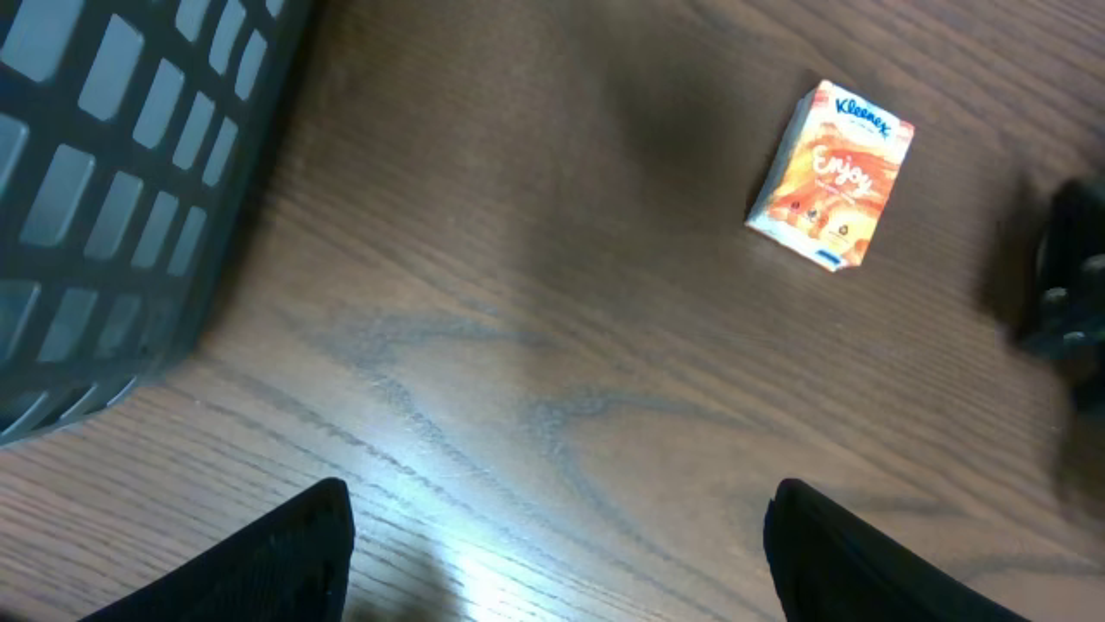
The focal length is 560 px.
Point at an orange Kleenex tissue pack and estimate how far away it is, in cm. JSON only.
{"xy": [822, 199], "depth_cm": 25.0}
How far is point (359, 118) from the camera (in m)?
0.268
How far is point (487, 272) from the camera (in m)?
0.267
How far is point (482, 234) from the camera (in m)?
0.268
